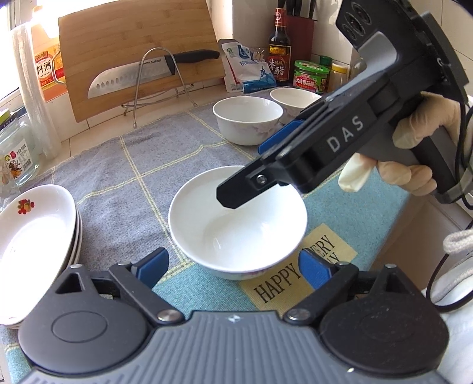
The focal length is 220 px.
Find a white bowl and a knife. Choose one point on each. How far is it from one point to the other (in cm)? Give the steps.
White bowl: pixel (237, 115), depth ≈ 36.4 cm
Knife: pixel (124, 76), depth ≈ 34.2 cm
Gap across the image ≈ 23.9 cm
Depth gap = 36.4 - 34.2 = 2.2 cm
Distance = sqrt(gap across the image^2 + depth gap^2) = sqrt(23.9^2 + 2.2^2) = 24.0 cm
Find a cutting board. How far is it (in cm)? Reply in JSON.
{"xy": [109, 35], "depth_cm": 29.6}
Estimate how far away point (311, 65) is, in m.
0.528
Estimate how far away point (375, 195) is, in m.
0.261
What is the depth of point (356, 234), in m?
0.218
